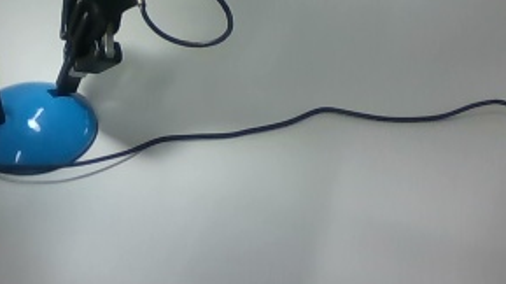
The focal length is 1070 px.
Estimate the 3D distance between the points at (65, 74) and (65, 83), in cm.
1.1
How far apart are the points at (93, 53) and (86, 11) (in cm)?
5.0
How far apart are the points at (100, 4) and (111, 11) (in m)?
0.013
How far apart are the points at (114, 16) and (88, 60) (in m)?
0.052
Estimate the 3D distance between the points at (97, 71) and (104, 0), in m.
0.086
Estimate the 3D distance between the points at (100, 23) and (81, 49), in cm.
5.3
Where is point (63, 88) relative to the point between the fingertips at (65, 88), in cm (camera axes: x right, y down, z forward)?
-0.1, 0.0, -1.4
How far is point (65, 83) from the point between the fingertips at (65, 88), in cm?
1.7
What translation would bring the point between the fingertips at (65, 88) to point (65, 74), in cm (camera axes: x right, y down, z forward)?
0.1, -1.5, -2.1
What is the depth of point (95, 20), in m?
1.041
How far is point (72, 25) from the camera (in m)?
1.077
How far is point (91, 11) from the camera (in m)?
1.050
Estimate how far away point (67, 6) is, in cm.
110.7
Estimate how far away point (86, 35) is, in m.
1.057
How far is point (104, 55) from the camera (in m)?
1.027
